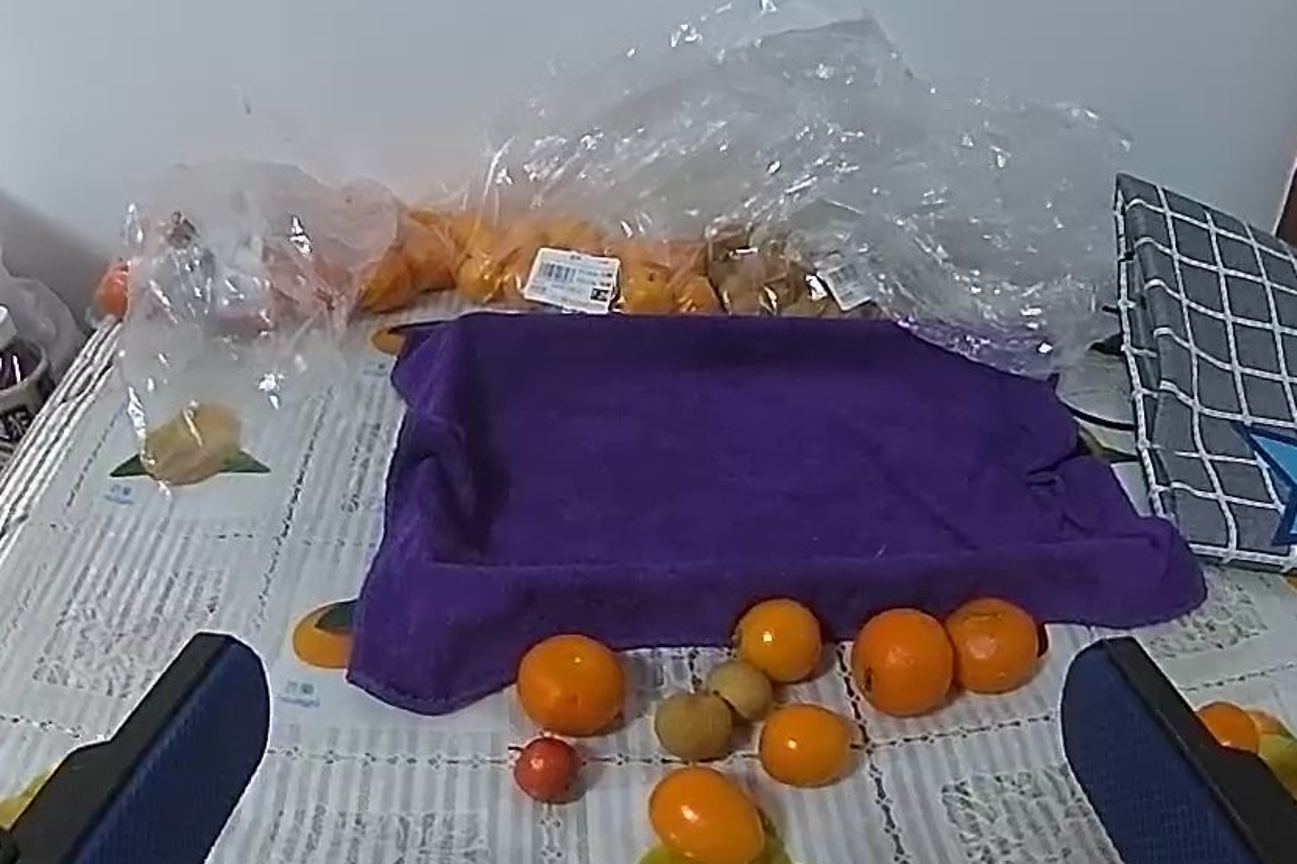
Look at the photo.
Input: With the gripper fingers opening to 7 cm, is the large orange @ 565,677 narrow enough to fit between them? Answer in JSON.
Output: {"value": true}
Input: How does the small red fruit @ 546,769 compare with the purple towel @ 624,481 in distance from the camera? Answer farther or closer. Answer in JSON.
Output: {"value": "closer"}
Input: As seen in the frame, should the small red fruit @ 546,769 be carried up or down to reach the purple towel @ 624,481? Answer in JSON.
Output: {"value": "up"}
